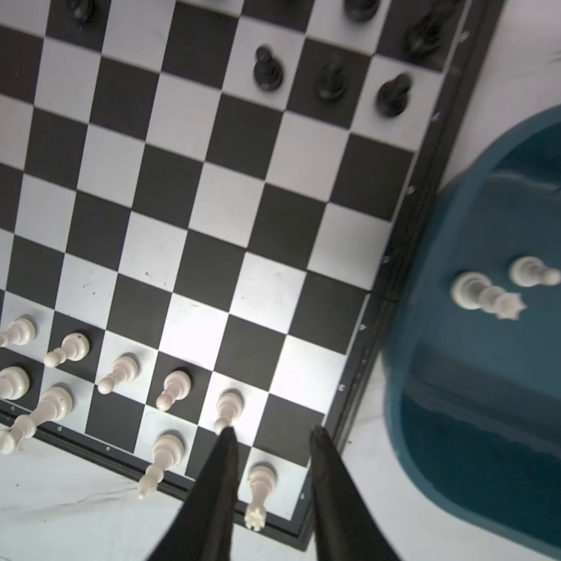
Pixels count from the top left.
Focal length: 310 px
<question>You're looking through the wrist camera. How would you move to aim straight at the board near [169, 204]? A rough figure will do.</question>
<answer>Move the gripper 6 centimeters to the left and 4 centimeters up.</answer>
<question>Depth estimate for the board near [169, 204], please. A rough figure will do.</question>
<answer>It's 18 centimeters away.</answer>
